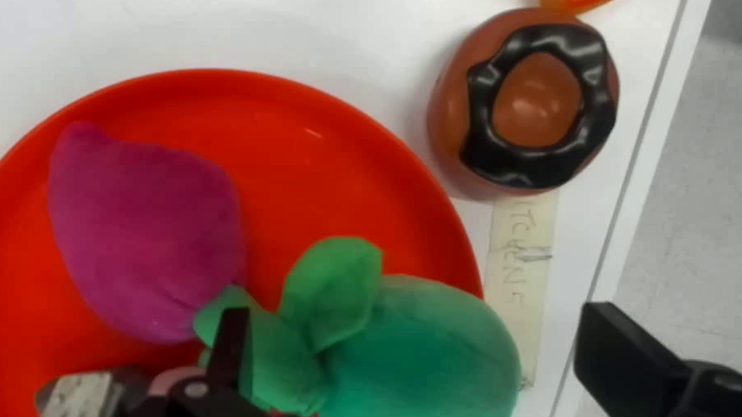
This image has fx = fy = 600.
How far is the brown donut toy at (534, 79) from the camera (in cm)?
18.4
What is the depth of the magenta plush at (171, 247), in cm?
18.0
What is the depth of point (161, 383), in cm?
20.5
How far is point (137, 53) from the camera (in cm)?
20.5
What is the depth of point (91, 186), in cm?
17.7
